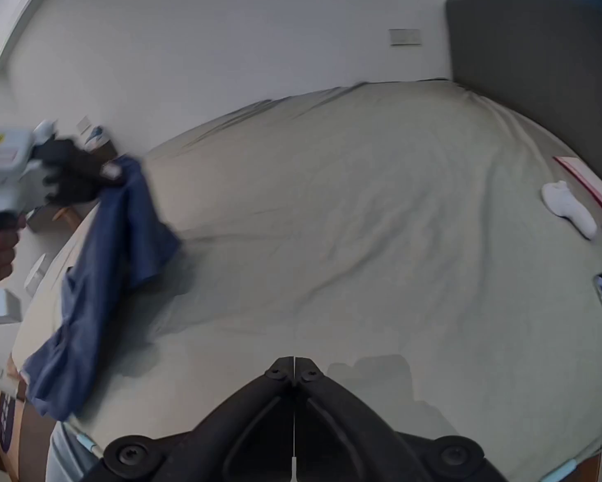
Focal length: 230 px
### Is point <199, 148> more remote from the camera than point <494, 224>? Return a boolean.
true

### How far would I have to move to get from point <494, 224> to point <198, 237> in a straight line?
19.9 inches

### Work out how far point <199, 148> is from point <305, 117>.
18.1 inches

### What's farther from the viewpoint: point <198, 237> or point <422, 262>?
point <198, 237>

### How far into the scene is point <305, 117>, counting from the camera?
30.6 inches

